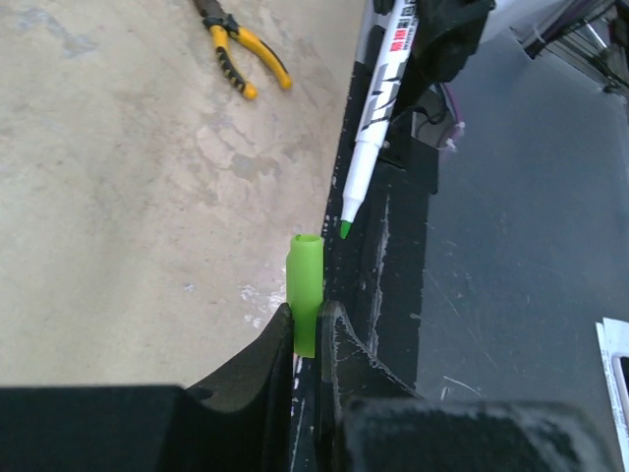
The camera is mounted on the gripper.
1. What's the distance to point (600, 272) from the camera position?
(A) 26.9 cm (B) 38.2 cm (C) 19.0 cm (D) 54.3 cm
(D) 54.3 cm
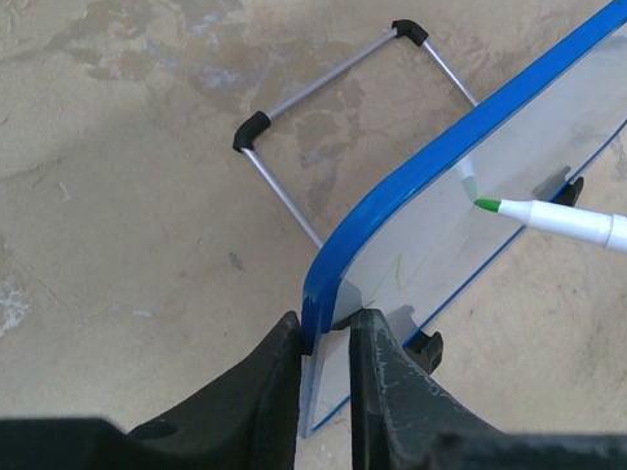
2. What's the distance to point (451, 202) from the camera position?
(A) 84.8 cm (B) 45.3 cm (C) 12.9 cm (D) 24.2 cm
(C) 12.9 cm
